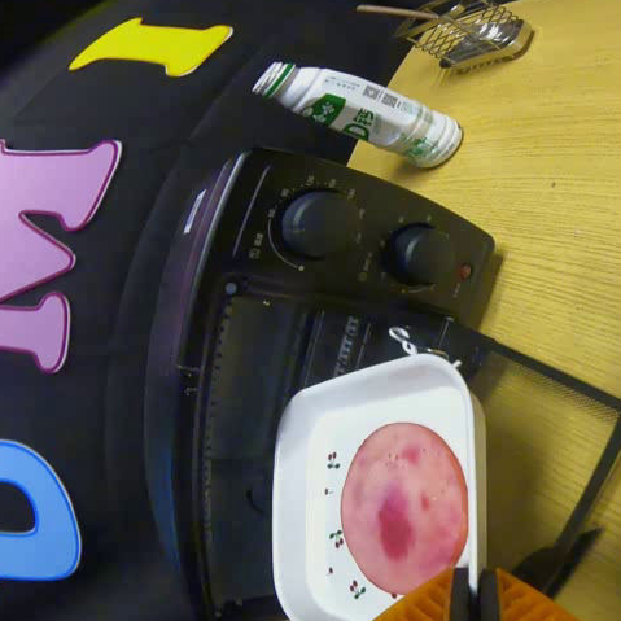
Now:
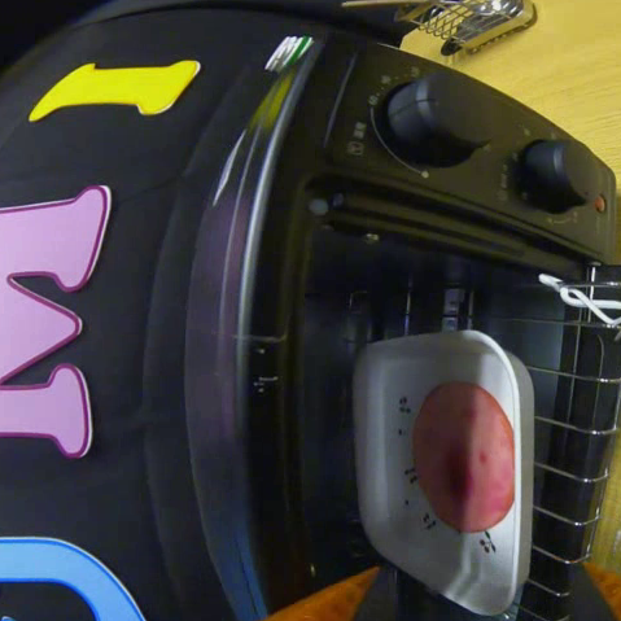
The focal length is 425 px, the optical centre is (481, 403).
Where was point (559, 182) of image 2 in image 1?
[408, 268]
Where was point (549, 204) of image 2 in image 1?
[404, 280]
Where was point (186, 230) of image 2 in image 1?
[181, 187]
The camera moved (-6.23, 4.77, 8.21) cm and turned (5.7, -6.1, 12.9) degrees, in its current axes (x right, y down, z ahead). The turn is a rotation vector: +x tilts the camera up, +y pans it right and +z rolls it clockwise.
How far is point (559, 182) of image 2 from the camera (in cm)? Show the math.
Match in image 1: (408, 268)
Lens distortion: too large to triangulate
Estimated depth: about 14.5 cm
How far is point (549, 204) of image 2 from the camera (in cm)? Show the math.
Match in image 1: (404, 280)
Lens distortion: too large to triangulate
Estimated depth: about 15.7 cm
